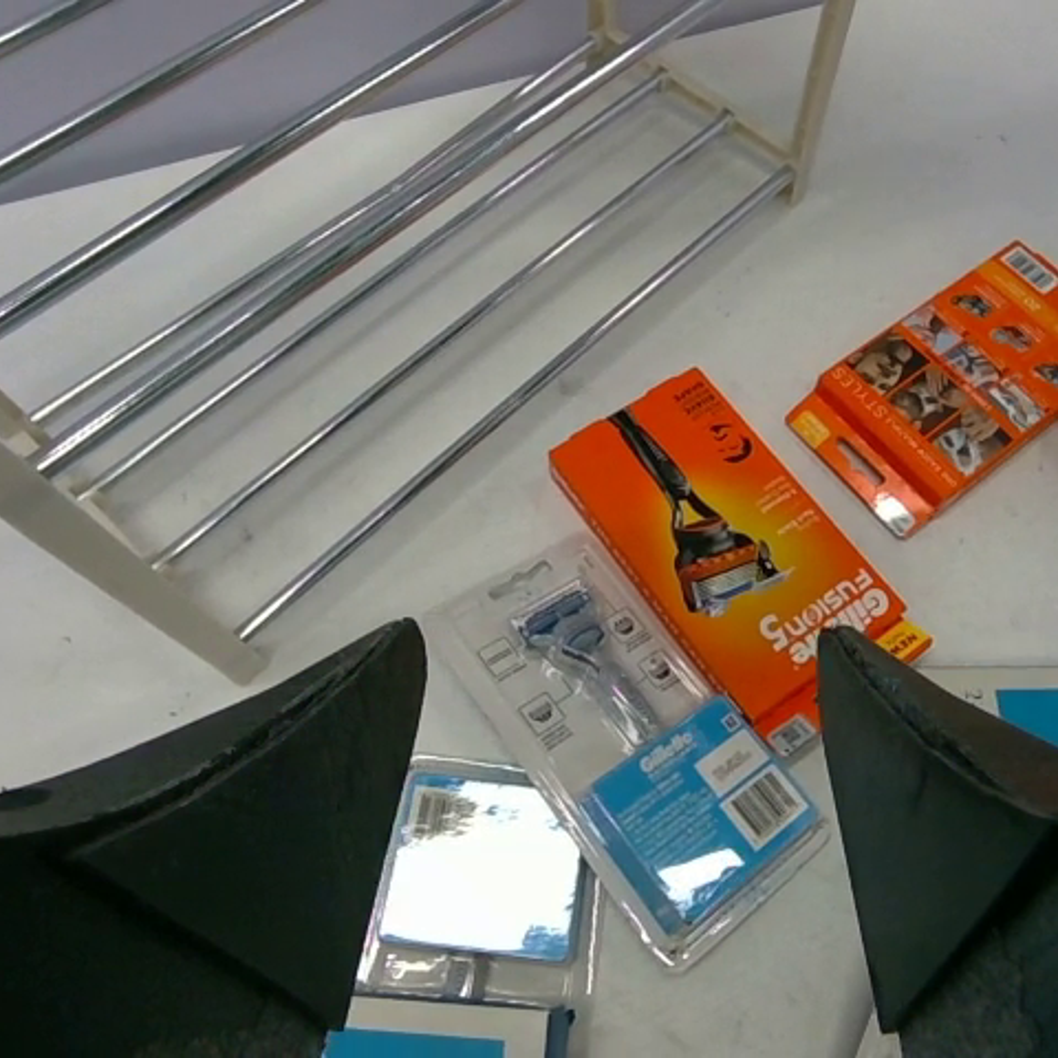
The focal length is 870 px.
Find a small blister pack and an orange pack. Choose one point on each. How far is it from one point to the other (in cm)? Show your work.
Small blister pack: pixel (688, 821), depth ≈ 37.0 cm
Orange pack: pixel (962, 380), depth ≈ 48.5 cm
Difference across the image ≈ 26.3 cm
Depth difference = 48.5 - 37.0 = 11.5 cm
Straight-line distance = sqrt(difference across the image^2 + depth difference^2) = sqrt(26.3^2 + 11.5^2) = 28.7 cm
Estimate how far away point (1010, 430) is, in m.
0.473
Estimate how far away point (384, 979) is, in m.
0.362
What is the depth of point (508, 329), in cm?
51.5
